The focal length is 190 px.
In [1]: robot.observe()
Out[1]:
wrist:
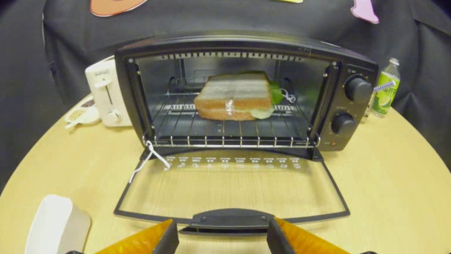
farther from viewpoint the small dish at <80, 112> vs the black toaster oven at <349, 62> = the small dish
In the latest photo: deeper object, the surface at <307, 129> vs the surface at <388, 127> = the surface at <388, 127>
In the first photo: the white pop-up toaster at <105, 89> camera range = 29.1 cm
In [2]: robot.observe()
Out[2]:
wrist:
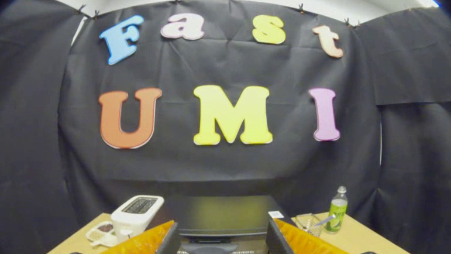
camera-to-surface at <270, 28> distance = 99.9 cm
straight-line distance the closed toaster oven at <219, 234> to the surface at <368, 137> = 102.8 cm
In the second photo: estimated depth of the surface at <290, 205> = 77.4 cm
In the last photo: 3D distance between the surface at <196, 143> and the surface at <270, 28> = 89.3 cm
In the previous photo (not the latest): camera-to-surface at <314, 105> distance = 24.6 cm
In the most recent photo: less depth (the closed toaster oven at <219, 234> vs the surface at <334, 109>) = the closed toaster oven at <219, 234>
